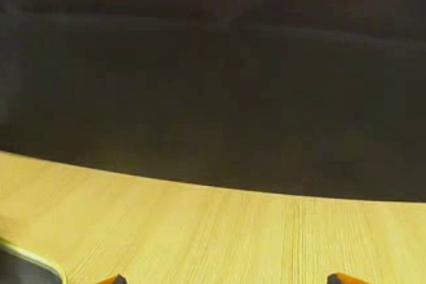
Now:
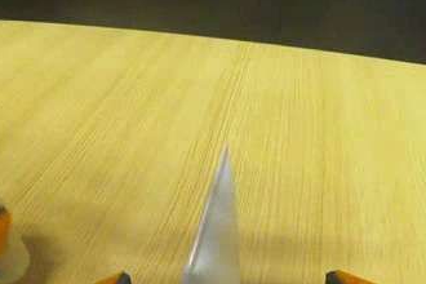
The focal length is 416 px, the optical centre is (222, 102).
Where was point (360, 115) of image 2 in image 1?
[409, 261]
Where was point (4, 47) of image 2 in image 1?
[63, 193]
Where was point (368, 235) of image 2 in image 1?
out of view
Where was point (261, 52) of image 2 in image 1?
[314, 205]
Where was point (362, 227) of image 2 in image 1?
out of view
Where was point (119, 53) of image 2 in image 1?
[184, 208]
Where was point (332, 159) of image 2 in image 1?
out of view
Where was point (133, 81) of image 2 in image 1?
[206, 240]
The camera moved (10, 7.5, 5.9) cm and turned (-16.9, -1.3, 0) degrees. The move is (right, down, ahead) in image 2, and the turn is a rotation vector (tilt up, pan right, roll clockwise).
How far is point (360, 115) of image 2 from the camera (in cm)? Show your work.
In image 1: (409, 261)
Lens distortion: too large to triangulate
Depth ≈ 46.1 cm
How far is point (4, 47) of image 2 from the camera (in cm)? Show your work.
In image 1: (63, 193)
Lens distortion: too large to triangulate
Depth ≈ 57.5 cm
